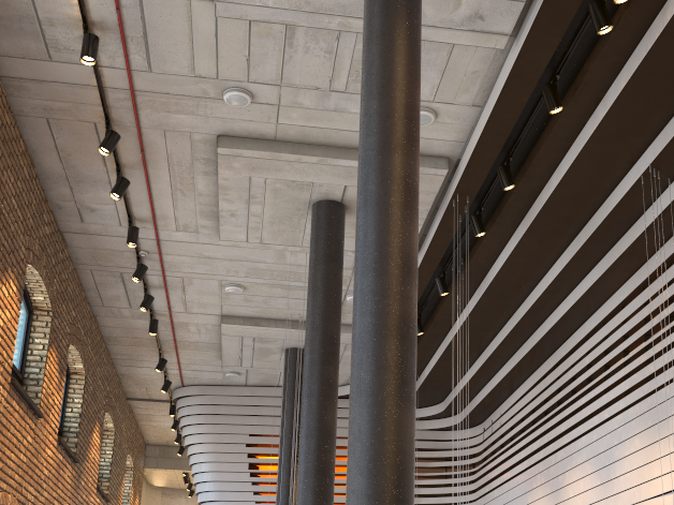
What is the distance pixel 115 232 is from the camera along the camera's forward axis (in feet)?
38.8

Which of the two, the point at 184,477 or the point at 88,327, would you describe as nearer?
the point at 88,327

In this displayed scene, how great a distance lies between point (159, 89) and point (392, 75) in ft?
11.8

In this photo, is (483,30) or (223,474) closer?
(483,30)

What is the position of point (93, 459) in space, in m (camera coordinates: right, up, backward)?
(-4.02, -3.42, -15.53)

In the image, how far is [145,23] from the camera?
8025 mm

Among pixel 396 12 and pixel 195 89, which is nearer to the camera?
pixel 396 12

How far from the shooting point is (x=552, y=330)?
40.4ft

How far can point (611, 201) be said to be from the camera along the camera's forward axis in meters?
9.48

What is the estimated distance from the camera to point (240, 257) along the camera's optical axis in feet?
40.7

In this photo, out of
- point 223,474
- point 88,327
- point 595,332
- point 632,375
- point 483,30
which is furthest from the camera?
point 223,474

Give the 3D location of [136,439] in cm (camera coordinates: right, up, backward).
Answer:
(-458, -427, -2150)

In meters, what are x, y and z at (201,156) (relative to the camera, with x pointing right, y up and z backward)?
(-1.40, 0.98, -10.00)

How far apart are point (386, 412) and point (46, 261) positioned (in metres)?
7.19

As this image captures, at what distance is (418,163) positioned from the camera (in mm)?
5795

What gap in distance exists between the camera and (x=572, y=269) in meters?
10.9

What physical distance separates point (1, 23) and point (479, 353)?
8.75 m

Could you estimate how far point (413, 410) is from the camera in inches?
203

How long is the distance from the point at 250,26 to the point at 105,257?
550 cm

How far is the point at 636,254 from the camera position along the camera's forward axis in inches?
393

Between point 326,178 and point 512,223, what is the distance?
2221 millimetres

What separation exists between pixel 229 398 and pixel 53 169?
335 inches

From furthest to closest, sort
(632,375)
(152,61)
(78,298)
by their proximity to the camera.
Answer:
(78,298), (632,375), (152,61)
